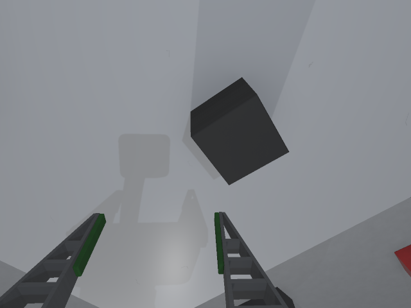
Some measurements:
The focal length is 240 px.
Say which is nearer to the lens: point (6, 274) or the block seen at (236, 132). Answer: block seen at (236, 132)
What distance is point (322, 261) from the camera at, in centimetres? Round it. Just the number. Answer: 142
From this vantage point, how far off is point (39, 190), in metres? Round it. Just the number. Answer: 0.24
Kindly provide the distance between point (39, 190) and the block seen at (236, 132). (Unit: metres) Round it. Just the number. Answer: 0.21
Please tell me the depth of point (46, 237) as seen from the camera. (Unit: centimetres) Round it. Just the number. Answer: 27
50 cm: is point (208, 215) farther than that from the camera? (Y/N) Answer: N
